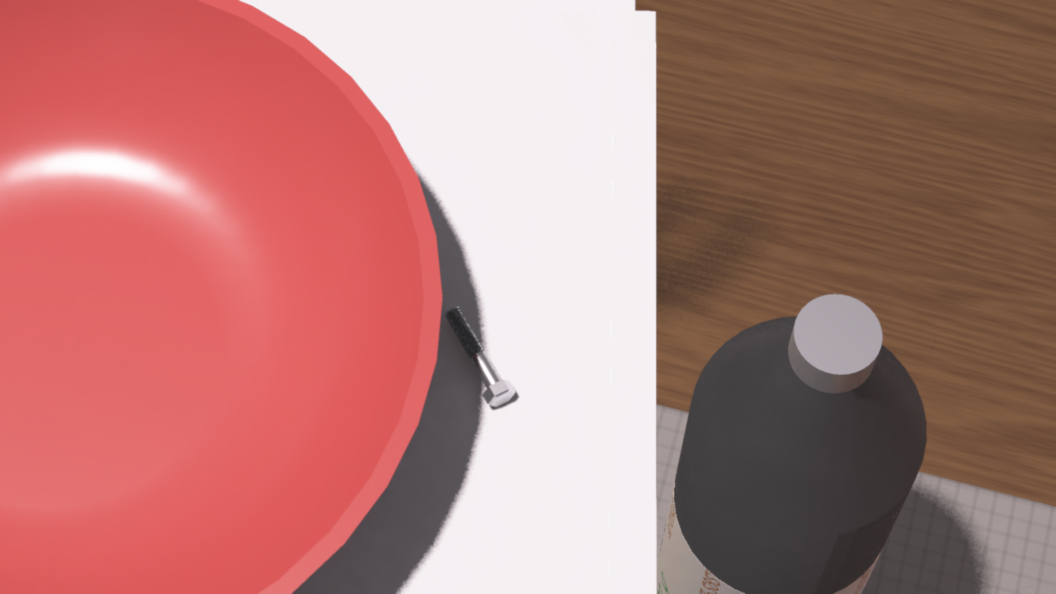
Q: I want to know how far the bolt located at 480,360 is from the camera. Answer in centimetres. Roughly is fine.
A: 38 cm
Q: need distance the bottle located at 793,458 to the bolt located at 480,360
Answer in centimetres. Roughly is fine.
A: 42 cm
Q: How far is the spot at 169,413 from me, looking through this camera? Answer in centimetres. Roughly is fine.
A: 38 cm
Q: Find the depth of the bottle located at 793,458. Answer in centimetres. Roughly is fine.
A: 79 cm
Q: Find the real distance, not the image one, between the spot at 299,388 and the spot at 1,577. Answer in centimetres. Roughly is fine.
A: 6 cm
Q: how far away is the spot at 443,11 from the camera in this shot
Answer in centimetres. Roughly is fine.
A: 42 cm
Q: Find the distance between the spot at 700,572 and the camera. Answer in centimetres. Roughly is fine.
A: 89 cm
Q: Which is the far one, the spot at 1,577 or the spot at 876,16?
A: The spot at 876,16
